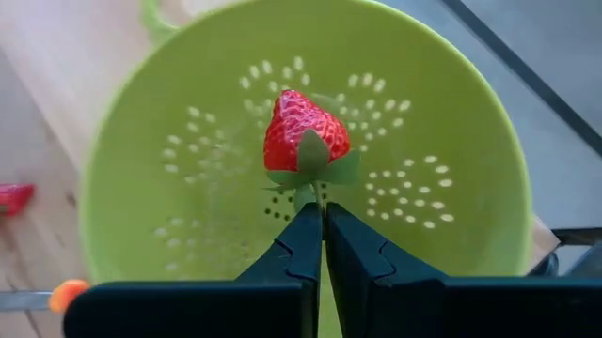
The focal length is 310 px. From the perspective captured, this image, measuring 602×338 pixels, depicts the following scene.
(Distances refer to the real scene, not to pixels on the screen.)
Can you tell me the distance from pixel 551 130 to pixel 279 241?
164.6 centimetres

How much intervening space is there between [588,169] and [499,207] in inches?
63.29

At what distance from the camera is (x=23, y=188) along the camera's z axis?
0.299 metres

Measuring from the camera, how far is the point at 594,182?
124.3 centimetres

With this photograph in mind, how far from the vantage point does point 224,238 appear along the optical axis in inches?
5.62

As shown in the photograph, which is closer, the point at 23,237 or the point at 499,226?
the point at 499,226

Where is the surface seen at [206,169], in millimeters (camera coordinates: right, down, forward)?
(-44, 1, 145)

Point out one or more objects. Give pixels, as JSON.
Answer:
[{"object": "red strawberry", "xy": [301, 129]}]

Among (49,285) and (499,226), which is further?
(49,285)

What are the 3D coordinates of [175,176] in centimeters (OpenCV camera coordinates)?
(-5.4, 0.4, 13.5)

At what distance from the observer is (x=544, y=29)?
142.0 cm

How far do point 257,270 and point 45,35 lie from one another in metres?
0.226

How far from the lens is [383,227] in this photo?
154 millimetres

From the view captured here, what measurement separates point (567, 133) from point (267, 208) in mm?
1641

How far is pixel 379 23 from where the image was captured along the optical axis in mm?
124

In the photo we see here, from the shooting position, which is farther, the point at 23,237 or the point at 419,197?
the point at 23,237

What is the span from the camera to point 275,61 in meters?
0.145

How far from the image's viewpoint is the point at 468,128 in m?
0.122
